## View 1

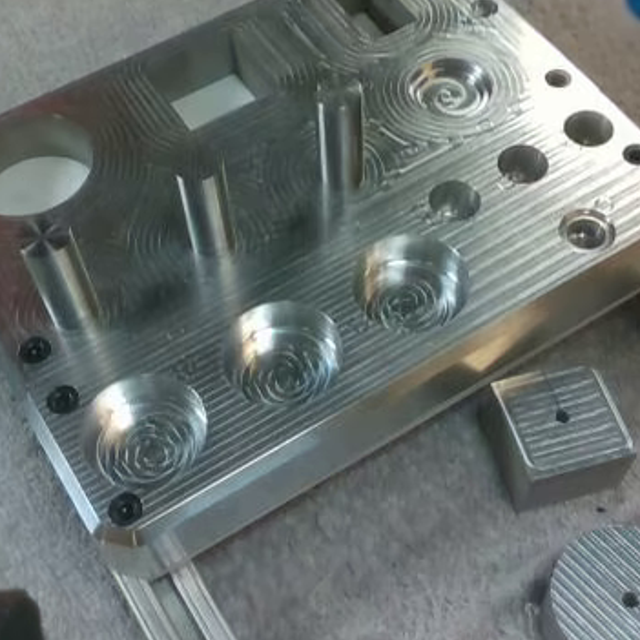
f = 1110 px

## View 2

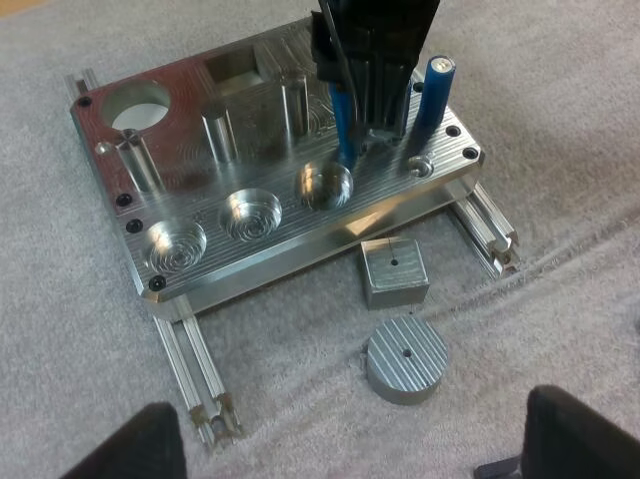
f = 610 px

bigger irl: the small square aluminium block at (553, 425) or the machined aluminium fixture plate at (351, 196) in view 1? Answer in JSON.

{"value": "machined aluminium fixture plate"}

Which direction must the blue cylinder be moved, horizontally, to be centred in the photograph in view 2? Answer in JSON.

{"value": "left"}

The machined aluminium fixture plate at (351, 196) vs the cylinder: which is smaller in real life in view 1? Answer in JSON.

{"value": "cylinder"}

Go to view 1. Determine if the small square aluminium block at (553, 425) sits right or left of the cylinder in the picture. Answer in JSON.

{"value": "right"}

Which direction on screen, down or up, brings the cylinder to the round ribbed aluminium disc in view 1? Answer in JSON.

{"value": "down"}

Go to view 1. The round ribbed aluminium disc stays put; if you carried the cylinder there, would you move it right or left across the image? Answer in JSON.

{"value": "right"}

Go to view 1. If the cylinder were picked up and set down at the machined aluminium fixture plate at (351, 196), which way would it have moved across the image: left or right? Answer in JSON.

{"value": "right"}

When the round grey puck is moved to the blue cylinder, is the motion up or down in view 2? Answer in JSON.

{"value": "up"}

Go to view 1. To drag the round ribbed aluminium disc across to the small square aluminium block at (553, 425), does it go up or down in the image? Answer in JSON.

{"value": "up"}

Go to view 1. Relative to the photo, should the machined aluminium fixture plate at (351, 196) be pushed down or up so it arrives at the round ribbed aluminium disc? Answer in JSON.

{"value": "down"}

